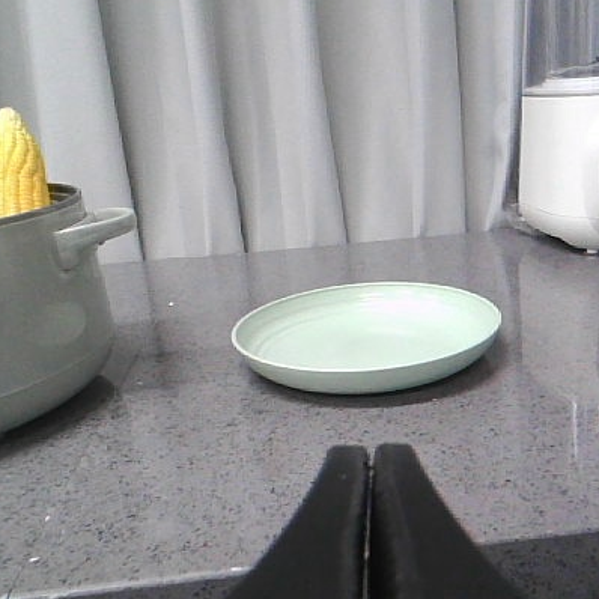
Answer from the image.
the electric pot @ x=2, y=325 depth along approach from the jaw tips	30.4 cm.
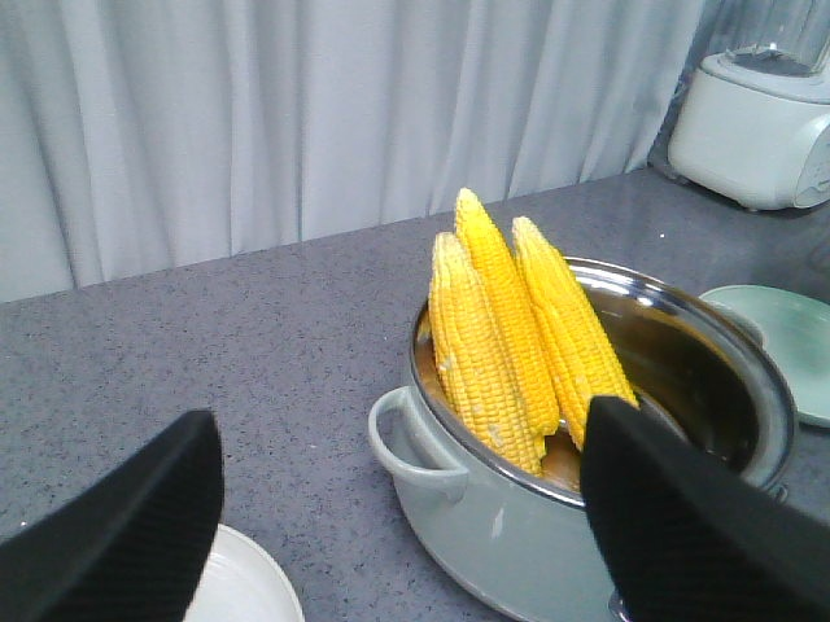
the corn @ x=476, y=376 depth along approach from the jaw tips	24.5 cm.
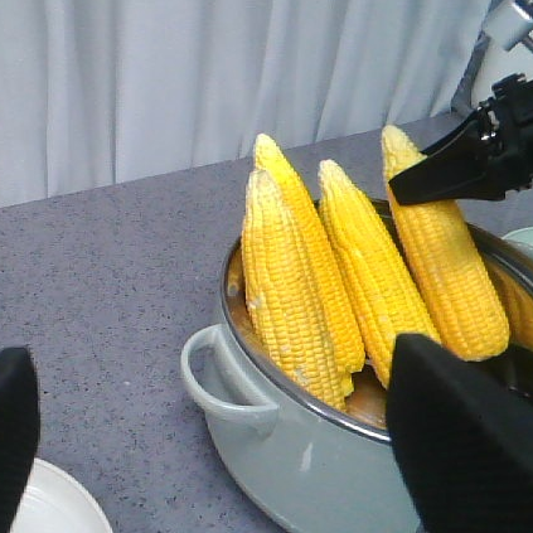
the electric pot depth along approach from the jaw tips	17.7 cm.
